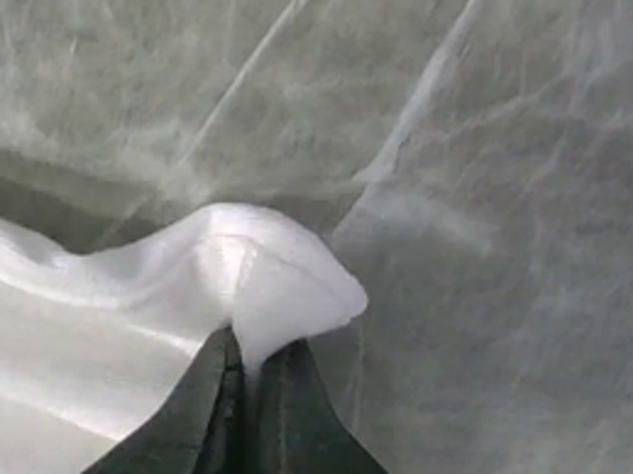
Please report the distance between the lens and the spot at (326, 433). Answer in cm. 10.2 cm
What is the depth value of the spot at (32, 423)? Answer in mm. 158 mm
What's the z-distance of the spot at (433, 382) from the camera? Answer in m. 0.156 m
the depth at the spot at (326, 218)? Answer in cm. 14.1 cm
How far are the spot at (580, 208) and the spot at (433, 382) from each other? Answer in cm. 3.7 cm
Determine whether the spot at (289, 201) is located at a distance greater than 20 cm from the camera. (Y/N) N
